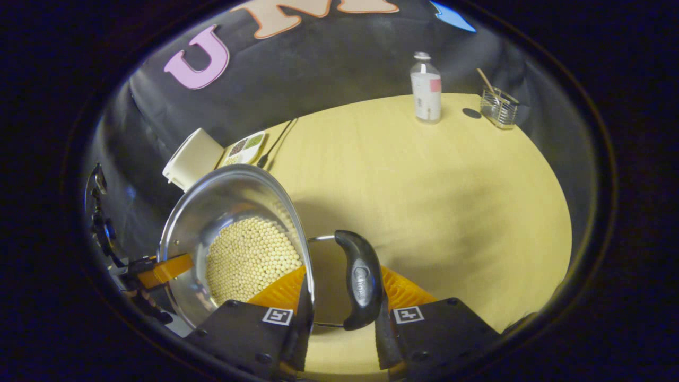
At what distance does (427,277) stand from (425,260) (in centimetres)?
2.9

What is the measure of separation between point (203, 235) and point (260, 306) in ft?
0.779

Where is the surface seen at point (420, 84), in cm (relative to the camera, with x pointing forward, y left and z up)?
(24.0, -15.8, 24.7)

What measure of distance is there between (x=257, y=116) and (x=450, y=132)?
57.2 centimetres

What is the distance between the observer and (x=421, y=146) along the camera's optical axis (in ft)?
0.972

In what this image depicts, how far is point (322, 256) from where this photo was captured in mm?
235

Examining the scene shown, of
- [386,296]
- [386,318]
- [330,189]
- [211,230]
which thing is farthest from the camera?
[330,189]

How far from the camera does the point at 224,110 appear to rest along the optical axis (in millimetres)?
414

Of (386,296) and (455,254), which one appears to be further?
(455,254)

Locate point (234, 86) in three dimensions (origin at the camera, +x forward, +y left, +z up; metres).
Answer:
(0.338, 0.321, 0.373)

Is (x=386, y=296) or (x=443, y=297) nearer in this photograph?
(x=386, y=296)

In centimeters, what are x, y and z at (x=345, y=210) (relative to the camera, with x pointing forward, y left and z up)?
(27.5, -0.8, -2.9)

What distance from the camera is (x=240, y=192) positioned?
0.620ft

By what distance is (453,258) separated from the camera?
17.9 centimetres

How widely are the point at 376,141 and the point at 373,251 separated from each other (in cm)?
29.3

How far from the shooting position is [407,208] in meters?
0.243

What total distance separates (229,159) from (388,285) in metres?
0.579

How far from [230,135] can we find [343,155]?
49.9 cm

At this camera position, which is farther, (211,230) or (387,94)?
(387,94)

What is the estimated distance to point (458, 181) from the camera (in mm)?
235

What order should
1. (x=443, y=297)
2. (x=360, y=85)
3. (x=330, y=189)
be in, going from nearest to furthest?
1. (x=443, y=297)
2. (x=330, y=189)
3. (x=360, y=85)

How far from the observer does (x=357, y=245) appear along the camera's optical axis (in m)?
0.108

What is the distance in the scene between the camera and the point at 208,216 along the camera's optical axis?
0.206m
